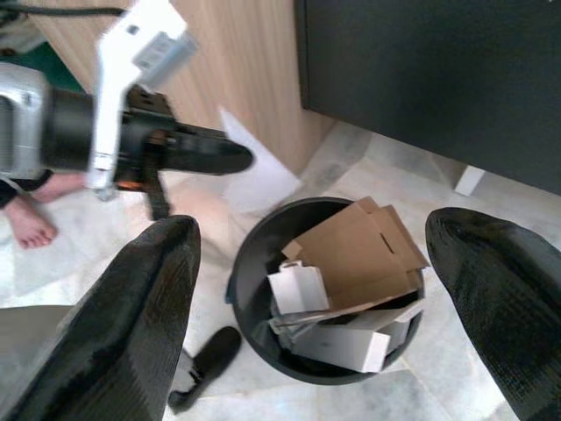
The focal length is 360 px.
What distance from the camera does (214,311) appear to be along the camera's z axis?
0.808 meters

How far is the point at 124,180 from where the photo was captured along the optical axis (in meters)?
0.207

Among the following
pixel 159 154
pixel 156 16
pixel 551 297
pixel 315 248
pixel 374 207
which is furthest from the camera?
pixel 315 248

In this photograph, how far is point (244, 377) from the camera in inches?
28.91

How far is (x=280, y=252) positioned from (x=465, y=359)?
1.392 feet

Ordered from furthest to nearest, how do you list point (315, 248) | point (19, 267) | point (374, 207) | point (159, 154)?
point (19, 267), point (315, 248), point (374, 207), point (159, 154)

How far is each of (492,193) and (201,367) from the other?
792 mm

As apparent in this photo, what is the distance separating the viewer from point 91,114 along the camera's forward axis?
0.627 ft

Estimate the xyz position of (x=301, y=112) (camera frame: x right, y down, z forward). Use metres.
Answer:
(0.050, -0.206, 0.810)

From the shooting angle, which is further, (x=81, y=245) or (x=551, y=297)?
(x=81, y=245)

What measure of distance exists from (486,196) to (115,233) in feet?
3.155

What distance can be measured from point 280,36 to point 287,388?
675mm

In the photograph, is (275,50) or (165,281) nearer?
(165,281)

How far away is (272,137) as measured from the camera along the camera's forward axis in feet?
2.445

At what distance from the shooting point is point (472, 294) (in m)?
0.079

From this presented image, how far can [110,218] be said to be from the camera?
3.185ft

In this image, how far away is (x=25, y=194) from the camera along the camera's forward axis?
101.4cm

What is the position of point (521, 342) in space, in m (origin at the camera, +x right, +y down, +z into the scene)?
(0.046, 0.027, 0.066)

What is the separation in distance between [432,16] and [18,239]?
1089 mm

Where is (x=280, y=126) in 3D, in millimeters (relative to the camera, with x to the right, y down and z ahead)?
(2, -161, 753)

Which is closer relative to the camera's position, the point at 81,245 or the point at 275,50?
the point at 275,50

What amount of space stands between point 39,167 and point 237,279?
406 millimetres

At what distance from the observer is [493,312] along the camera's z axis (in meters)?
0.073
